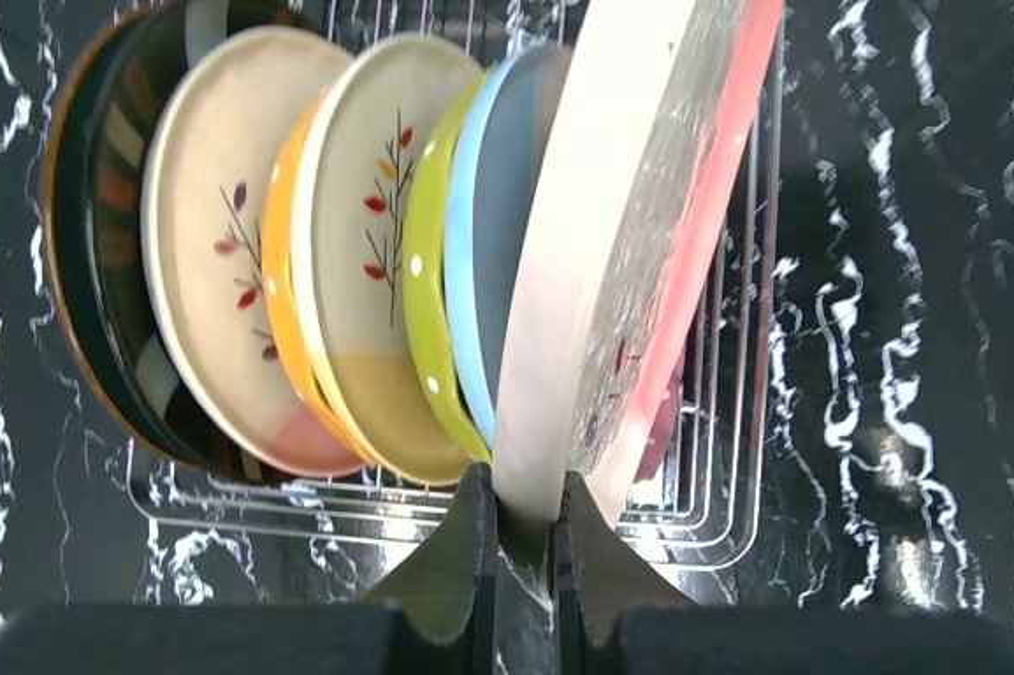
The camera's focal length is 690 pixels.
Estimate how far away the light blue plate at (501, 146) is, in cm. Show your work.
Real size ≈ 13.3 cm
Edge pixels: (458, 373), (523, 52)
Apparent size = √((523 − 458)² + (373 − 52)²) = 328 px
Depth = focal length × real size ÷ apparent size = 690 × 13.3 ÷ 328 = 28.0 cm
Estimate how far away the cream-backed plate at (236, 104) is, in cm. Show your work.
Real size ≈ 17.2 cm
Edge pixels: (243, 32), (252, 452)
Apparent size = √((252 − 243)² + (452 − 32)²) = 420 px
Depth = focal length × real size ÷ apparent size = 690 × 17.2 ÷ 420 = 28.3 cm
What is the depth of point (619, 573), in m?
0.090
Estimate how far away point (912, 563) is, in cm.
42.3
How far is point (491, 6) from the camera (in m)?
0.461
